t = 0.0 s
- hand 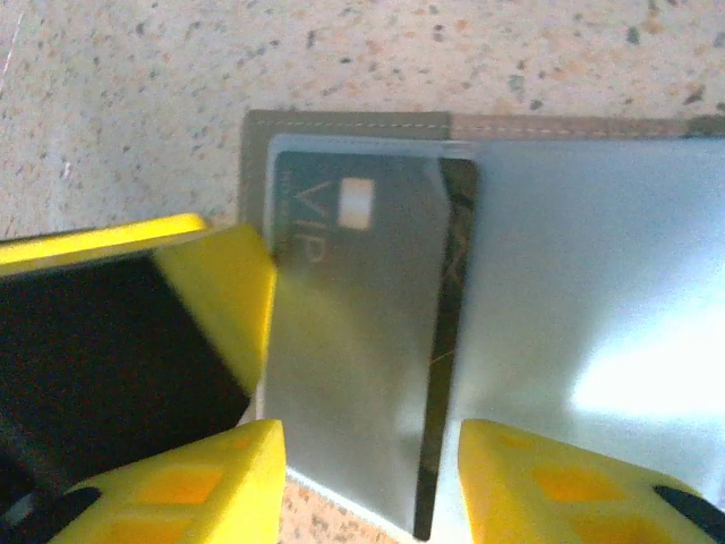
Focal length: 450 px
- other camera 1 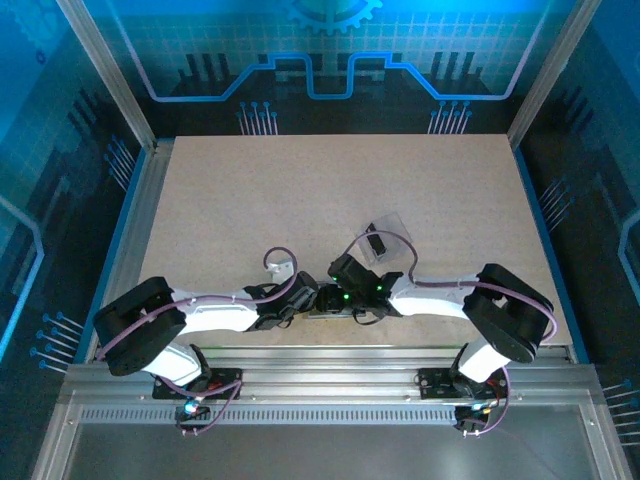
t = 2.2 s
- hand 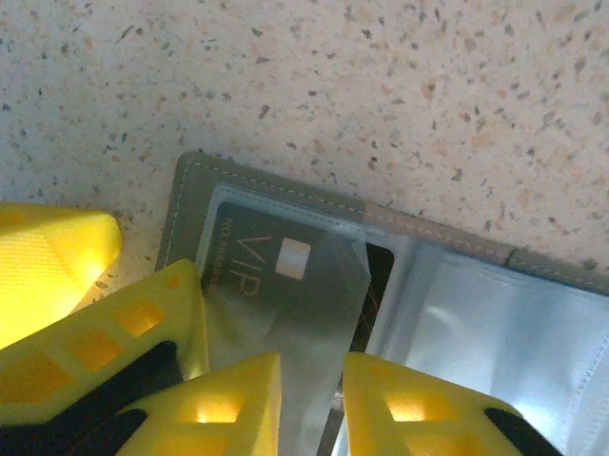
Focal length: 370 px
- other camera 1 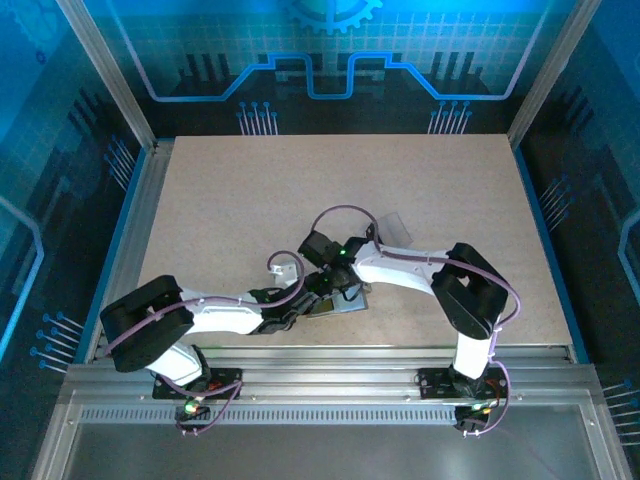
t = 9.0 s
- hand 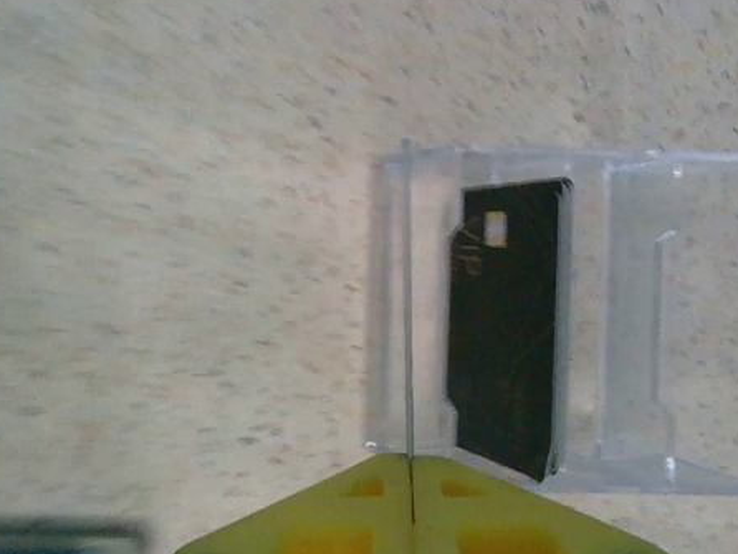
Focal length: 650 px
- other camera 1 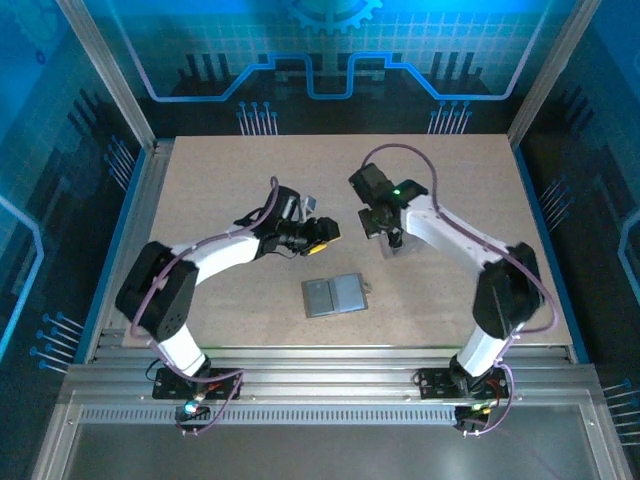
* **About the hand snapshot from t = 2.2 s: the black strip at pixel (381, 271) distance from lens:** 11 cm
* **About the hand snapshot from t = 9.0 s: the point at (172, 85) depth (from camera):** 22 cm
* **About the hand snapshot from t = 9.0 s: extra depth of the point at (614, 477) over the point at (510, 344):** 5 cm
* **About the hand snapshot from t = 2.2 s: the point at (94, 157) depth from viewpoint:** 12 cm
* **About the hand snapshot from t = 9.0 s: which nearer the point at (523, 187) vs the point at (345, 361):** the point at (523, 187)
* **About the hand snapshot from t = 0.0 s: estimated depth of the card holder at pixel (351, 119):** 11 cm
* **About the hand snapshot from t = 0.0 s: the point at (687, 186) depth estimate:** 7 cm
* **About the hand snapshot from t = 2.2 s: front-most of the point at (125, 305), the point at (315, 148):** the point at (125, 305)
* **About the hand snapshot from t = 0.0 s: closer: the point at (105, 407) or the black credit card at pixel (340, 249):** the point at (105, 407)
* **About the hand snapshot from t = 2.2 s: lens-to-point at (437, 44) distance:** 10 cm
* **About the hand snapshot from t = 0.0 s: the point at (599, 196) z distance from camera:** 8 cm
